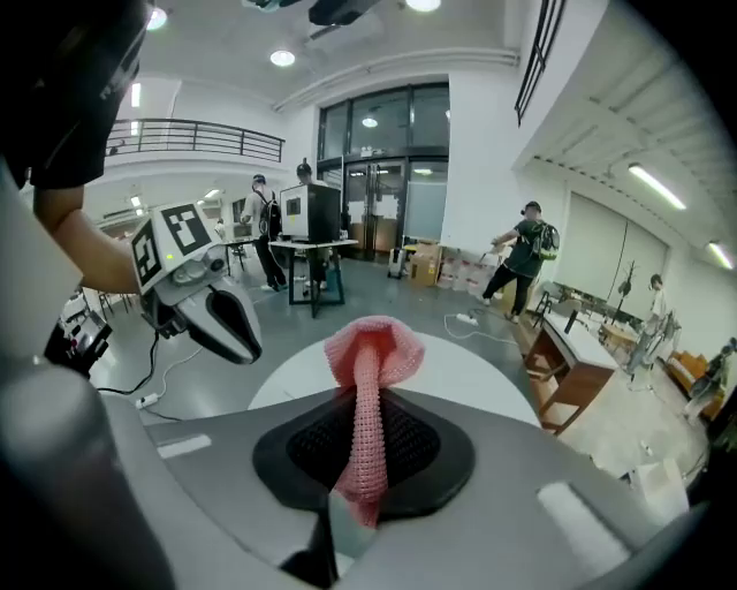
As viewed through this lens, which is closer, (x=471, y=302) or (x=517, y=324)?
(x=517, y=324)

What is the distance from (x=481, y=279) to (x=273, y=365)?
336.7 cm

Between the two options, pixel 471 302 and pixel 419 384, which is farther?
pixel 471 302

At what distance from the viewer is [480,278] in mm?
2823

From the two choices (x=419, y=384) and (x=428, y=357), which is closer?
(x=419, y=384)

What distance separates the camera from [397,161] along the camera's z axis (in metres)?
3.49

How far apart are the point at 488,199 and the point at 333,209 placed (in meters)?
3.13

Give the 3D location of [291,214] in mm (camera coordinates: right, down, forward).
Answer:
(-681, -773, 1435)

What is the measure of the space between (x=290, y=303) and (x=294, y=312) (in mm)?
215

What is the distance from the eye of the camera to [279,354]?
1.35 m

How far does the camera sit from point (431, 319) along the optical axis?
2024 millimetres

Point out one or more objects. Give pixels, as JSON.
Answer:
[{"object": "cloth", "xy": [372, 346]}]

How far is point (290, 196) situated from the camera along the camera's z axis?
1.37 m

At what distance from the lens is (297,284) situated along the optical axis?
109.15 inches

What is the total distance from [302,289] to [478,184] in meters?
3.79

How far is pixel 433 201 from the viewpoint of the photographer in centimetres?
349.5

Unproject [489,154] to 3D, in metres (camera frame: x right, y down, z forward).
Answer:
(2.394, -2.791, 2.363)

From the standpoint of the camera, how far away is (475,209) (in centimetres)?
289.4
